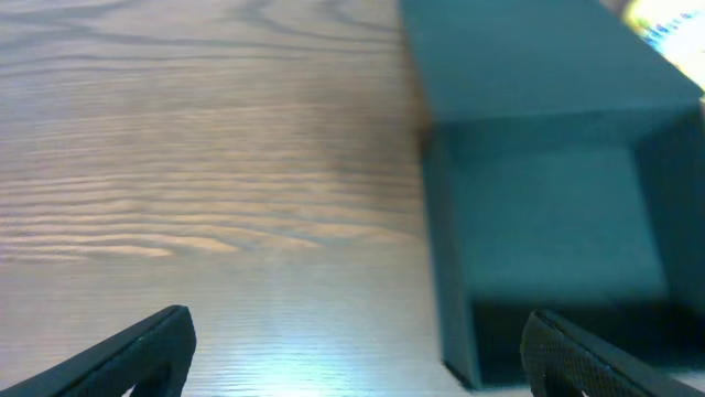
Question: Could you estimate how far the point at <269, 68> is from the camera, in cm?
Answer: 36.3

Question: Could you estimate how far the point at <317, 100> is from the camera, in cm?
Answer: 35.3

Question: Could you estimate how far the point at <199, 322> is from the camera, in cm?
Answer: 30.9

